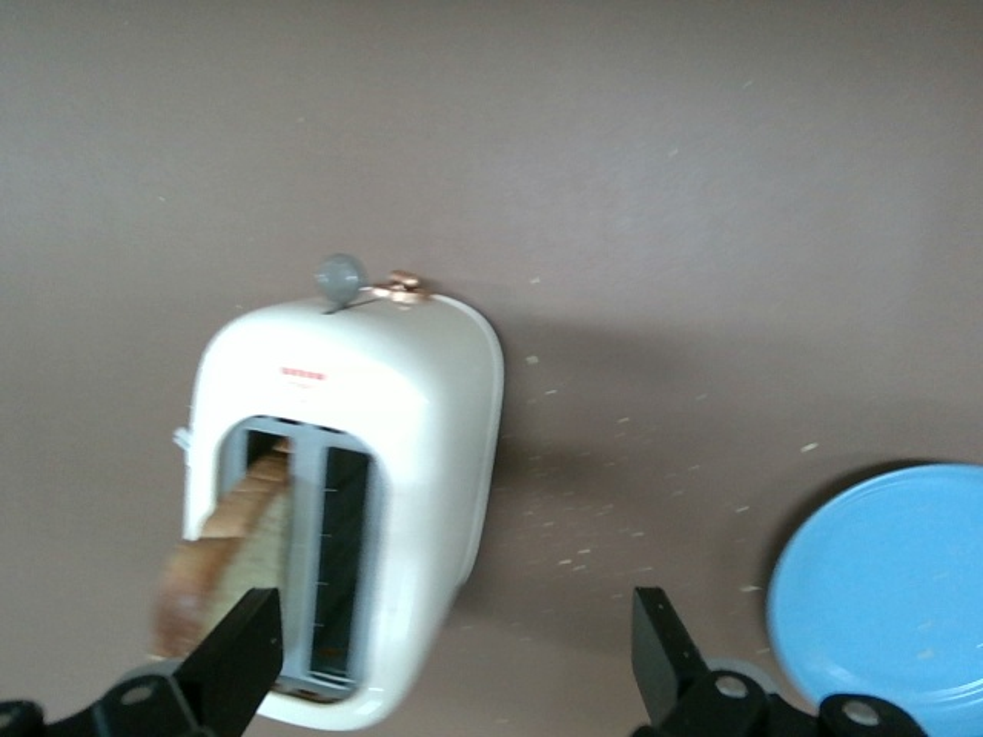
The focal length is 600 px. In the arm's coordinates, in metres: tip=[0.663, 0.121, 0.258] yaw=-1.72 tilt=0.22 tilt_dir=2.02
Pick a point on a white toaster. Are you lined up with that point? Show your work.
White toaster: at (398, 444)
Spot straight below the gripper: (549, 384)
Error right in the picture ≈ -0.054 m
Error up in the picture ≈ 0.008 m (measured parallel to the ground, though from here the point appears below the landing spot)
Picture right, in the arm's axes = (cos(yaw), sin(yaw)) = (cos(-1.72), sin(-1.72)) = (-0.149, -0.989)
Picture up, in the arm's axes = (-sin(yaw), cos(yaw)) = (0.989, -0.149)
Move = error right × picture right + error up × picture up = -0.054 × (-0.149, -0.989) + 0.008 × (0.989, -0.149) = (0.016, 0.052) m
New position = tip + move = (0.663, 0.121) + (0.016, 0.052) = (0.679, 0.173) m
Distance to move = √(0.016² + 0.052²) = 0.054 m
Lined up (within 0.02 m)? 0.054 ≥ 0.02, so no
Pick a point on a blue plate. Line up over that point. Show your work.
Blue plate: at (890, 591)
Spot straight below the gripper: (549, 384)
Error right in the picture ≈ 0.232 m
Error up in the picture ≈ -0.139 m
Picture right, in the arm's axes = (cos(yaw), sin(yaw)) = (cos(-1.72), sin(-1.72)) = (-0.149, -0.989)
Picture up, in the arm's axes = (-sin(yaw), cos(yaw)) = (0.989, -0.149)
Move = error right × picture right + error up × picture up = 0.232 × (-0.149, -0.989) + (-0.139) × (0.989, -0.149) = (-0.172, -0.209) m
New position = tip + move = (0.663, 0.121) + (-0.172, -0.209) = (0.491, -0.088) m
Distance to move = √((-0.172)² + (-0.209)²) = 0.271 m
Lined up already (within 0.02 m)? 0.271 ≥ 0.02, so no
